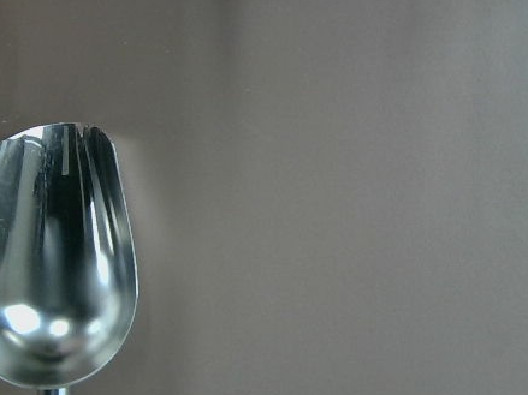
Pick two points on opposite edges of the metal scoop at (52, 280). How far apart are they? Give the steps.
Actual size ≈ 14.9 cm
Endpoints: (34, 388), (78, 125)
Size in pixels = sqrt((78 - 34)^2 + (388 - 125)^2) = 267 px
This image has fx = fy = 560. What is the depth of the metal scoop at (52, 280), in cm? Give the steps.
Distance = focal length * actual size / size in pixels = 560 * 14.9 / 267 = 31.3 cm
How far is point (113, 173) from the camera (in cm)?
32.2
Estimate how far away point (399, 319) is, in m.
0.347
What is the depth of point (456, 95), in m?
0.342
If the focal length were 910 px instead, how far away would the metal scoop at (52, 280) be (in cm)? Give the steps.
Distance = focal length * actual size / size in pixels = 910 * 14.9 / 267 = 50.8 cm
